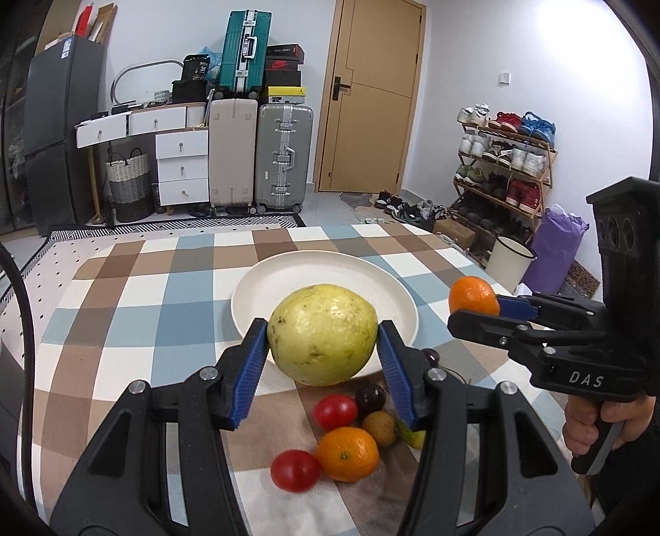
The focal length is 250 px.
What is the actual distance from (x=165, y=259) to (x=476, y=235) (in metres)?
1.644

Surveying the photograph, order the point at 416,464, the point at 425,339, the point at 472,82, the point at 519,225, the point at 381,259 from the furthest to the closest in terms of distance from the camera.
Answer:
the point at 472,82 > the point at 519,225 > the point at 381,259 > the point at 425,339 > the point at 416,464

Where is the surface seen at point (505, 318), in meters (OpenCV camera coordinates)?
(0.107, 0.035, 0.118)

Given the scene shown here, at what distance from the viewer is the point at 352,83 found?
1.768 meters

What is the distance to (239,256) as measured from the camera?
0.358m

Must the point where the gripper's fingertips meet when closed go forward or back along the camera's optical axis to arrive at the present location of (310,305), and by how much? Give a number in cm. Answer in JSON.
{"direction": "back", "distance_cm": 2.8}

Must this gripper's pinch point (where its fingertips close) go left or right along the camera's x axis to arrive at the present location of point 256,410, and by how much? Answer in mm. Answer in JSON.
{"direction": "left", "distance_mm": 53}

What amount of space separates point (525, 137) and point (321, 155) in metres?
1.600

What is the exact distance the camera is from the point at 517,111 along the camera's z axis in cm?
109.1

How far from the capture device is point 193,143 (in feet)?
4.151

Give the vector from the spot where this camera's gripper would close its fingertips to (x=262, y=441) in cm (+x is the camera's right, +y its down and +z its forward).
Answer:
(-4.4, 10.1, 1.7)

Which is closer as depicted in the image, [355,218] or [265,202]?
[265,202]

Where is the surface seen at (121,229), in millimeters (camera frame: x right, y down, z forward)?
(-1296, -183, 1240)

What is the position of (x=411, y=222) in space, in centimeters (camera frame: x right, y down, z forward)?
(61.9, -25.2, 168.7)

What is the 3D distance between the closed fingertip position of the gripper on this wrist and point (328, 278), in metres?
0.199

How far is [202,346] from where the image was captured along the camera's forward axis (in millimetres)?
215

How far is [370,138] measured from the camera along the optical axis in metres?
2.094

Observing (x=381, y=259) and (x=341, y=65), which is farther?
(x=341, y=65)

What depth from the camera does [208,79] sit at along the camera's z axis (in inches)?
47.47

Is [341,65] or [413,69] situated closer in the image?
[341,65]

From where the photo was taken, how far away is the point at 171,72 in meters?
1.220

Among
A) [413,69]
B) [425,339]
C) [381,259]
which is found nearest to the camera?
[425,339]

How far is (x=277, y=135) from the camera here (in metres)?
1.400

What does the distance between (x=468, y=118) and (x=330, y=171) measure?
1.265m

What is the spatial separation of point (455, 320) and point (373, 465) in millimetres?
107

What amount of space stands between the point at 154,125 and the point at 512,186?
2125 millimetres

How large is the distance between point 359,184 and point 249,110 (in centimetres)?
129.7
